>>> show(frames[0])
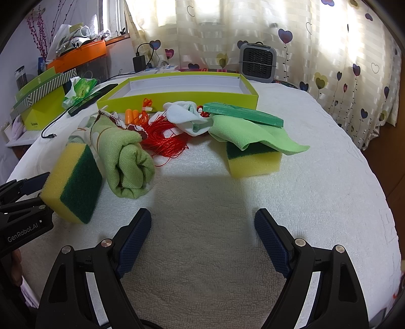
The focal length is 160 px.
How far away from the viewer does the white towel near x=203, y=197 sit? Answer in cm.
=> Approx. 13.0 centimetres.
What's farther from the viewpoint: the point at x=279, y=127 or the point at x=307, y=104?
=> The point at x=307, y=104.
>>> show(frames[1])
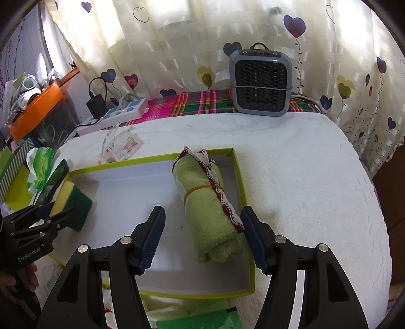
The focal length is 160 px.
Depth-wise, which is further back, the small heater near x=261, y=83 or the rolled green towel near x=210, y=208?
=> The small heater.
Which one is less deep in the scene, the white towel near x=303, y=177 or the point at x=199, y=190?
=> The point at x=199, y=190.
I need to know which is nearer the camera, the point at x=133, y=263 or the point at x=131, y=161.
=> The point at x=133, y=263.
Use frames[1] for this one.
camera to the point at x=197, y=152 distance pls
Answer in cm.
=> Approx. 15.6 centimetres.
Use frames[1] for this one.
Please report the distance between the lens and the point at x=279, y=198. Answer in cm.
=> Approx. 16.4 centimetres.
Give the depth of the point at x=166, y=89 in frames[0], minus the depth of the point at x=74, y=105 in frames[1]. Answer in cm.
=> -11.9 centimetres.
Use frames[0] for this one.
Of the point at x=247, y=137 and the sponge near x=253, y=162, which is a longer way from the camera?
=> The sponge near x=253, y=162.
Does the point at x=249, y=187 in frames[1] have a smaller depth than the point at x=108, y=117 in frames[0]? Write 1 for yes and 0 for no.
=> 0
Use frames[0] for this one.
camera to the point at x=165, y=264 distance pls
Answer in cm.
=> Approx. 9.1 centimetres.
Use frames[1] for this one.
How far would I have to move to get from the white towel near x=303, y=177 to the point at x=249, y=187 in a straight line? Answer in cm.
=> Approx. 7.9 centimetres.
